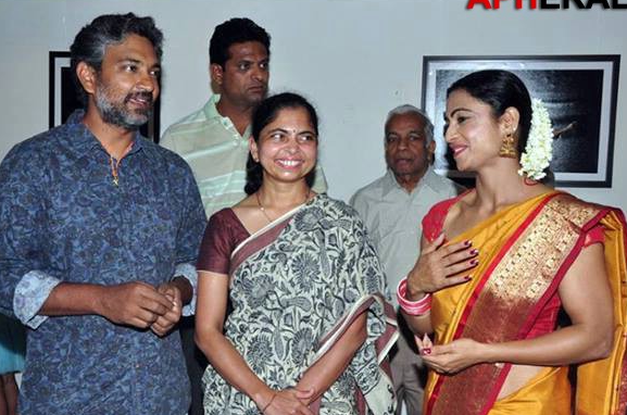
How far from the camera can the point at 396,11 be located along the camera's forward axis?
4.28m

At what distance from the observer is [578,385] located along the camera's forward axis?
7.06 ft

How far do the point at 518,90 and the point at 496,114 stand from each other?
104mm

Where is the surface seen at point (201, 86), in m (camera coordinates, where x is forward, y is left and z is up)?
(4.48, 0.71, 0.76)

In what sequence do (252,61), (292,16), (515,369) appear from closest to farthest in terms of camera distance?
1. (515,369)
2. (252,61)
3. (292,16)

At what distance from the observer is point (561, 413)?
206cm

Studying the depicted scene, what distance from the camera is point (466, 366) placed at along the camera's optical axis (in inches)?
80.6

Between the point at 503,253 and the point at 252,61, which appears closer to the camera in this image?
the point at 503,253

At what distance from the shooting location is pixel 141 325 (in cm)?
186

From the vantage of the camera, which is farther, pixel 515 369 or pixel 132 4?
pixel 132 4

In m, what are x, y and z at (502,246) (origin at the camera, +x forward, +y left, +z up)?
(2.07, -0.55, -0.11)

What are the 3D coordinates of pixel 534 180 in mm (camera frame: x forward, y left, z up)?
(2158, -665, 80)

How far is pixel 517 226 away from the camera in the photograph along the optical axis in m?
2.07

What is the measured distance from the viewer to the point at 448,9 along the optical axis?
4.24 m

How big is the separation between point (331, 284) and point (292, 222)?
0.74 feet

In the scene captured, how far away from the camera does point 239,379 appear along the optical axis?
2097mm

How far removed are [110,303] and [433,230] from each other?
1.06m

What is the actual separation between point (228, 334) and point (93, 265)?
0.47 m

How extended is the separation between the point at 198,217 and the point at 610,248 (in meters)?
1.27

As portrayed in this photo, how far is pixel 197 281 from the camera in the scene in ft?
7.24

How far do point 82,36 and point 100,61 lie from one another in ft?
0.35

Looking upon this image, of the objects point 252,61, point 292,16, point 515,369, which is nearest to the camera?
point 515,369

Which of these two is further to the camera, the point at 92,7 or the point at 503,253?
the point at 92,7
